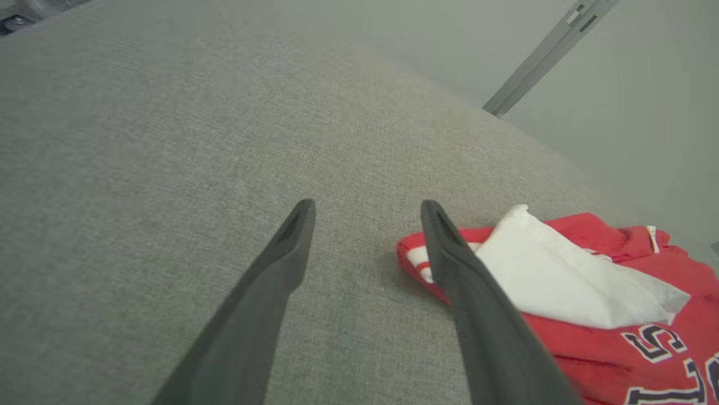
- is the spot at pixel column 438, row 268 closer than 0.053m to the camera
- Nope.
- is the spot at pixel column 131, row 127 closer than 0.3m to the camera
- Yep.
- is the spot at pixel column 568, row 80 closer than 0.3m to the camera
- Nope.
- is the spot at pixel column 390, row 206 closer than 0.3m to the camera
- Yep.
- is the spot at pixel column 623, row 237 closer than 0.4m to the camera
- Yep.
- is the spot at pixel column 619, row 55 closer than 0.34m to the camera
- Nope.
